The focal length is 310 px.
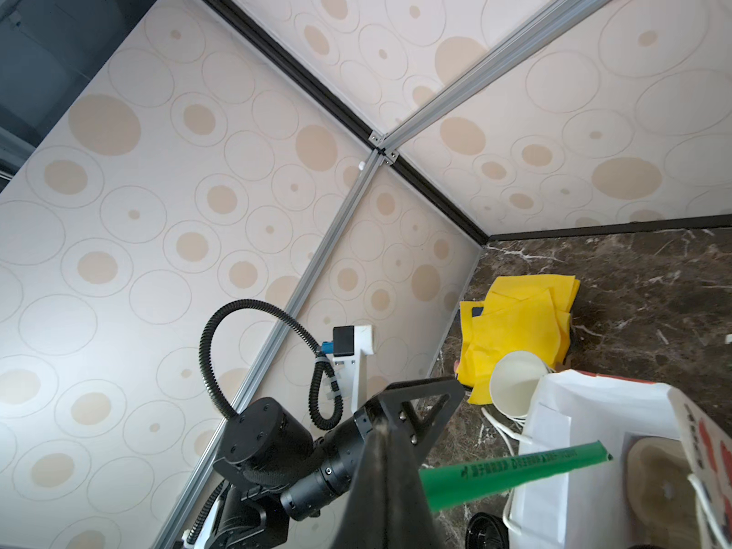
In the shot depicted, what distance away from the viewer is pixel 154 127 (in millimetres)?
642

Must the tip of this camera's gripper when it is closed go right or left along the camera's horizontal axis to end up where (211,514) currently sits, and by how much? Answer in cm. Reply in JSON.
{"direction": "left", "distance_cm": 17.5}

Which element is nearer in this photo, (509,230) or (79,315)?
(79,315)

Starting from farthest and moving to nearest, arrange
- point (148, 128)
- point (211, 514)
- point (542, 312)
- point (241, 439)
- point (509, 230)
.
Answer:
1. point (509, 230)
2. point (148, 128)
3. point (542, 312)
4. point (211, 514)
5. point (241, 439)

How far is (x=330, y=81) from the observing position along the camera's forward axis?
726 mm

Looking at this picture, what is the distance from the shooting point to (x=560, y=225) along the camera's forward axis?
0.734 m

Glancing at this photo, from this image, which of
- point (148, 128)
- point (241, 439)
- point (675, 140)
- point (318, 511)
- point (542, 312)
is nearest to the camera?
point (241, 439)

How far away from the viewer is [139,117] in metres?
0.632

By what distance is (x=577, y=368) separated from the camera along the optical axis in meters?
0.541

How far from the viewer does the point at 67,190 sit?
0.595 metres

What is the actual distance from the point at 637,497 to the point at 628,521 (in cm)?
3.1

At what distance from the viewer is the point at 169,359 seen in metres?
0.667

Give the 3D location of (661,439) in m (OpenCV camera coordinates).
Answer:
(0.383, 0.199, 0.372)

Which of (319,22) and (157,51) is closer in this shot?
(319,22)

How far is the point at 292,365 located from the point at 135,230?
0.418 m

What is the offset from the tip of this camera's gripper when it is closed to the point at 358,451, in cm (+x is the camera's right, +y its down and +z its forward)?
(-1.3, 10.5, 19.7)

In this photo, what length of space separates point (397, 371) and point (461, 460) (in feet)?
0.936

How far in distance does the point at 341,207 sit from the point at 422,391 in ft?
1.919

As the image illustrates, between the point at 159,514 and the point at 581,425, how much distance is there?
0.810m

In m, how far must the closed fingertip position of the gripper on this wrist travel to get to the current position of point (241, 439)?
0.232

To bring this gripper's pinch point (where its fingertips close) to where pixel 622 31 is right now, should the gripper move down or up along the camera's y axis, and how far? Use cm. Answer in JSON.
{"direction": "up", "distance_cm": 33.2}

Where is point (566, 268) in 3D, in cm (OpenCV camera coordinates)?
(45.0, -1.3, 65.6)

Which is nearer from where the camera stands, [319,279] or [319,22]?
[319,22]

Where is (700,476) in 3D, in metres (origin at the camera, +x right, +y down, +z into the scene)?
(0.235, 0.132, 0.200)

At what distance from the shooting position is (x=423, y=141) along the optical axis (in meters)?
0.740

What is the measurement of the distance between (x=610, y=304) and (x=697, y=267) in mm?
130

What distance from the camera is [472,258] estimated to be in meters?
0.988
